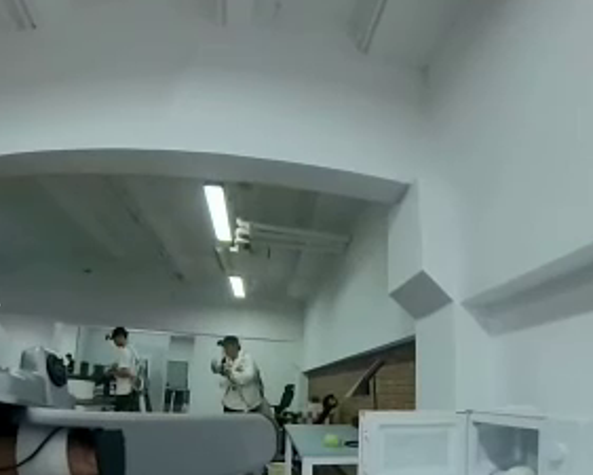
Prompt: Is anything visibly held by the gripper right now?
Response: No, nothing visibly held

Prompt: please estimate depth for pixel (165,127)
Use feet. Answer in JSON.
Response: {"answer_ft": 5.5}

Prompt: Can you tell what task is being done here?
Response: It's not clear from this view, since the camera mostly sees the ceiling and walls of a room.

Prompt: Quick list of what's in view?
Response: two people, ceiling lights, table, yellow-green object, open white door, white walls, grey robot part

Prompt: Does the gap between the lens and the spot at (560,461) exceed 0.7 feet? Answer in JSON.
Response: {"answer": true}

